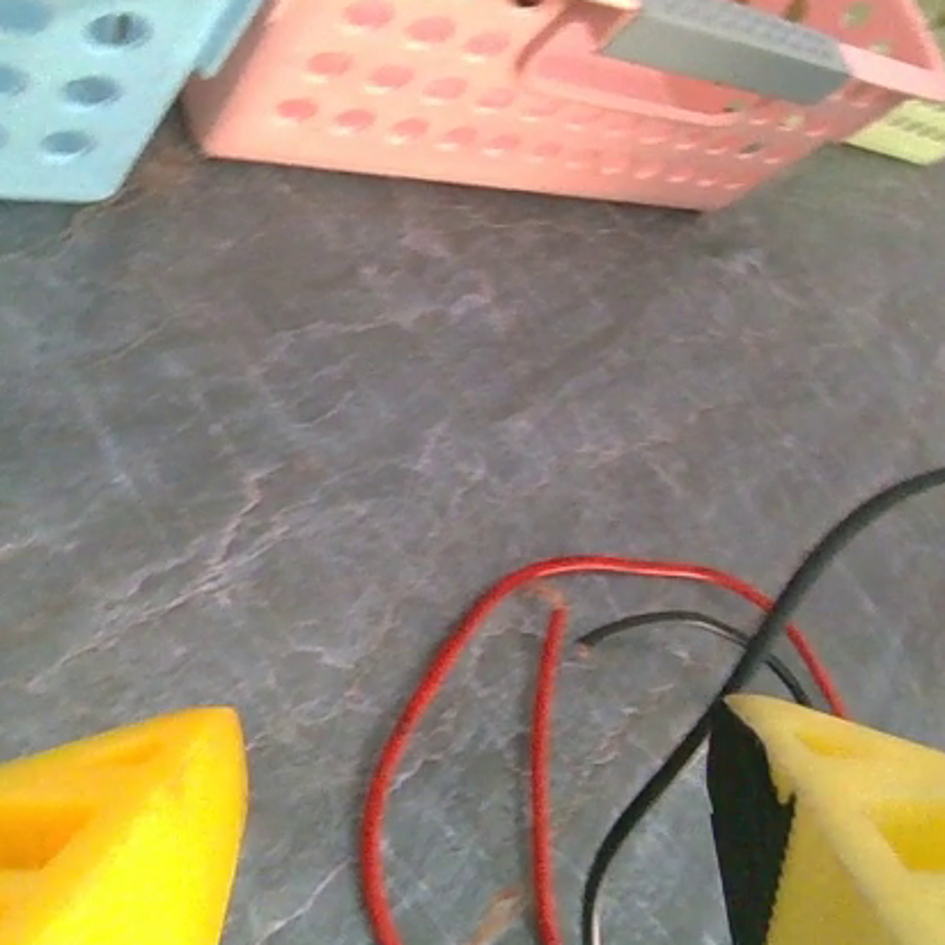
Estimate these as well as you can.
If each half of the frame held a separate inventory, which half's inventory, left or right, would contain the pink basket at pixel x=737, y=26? right
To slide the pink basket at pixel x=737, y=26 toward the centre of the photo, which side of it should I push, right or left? right
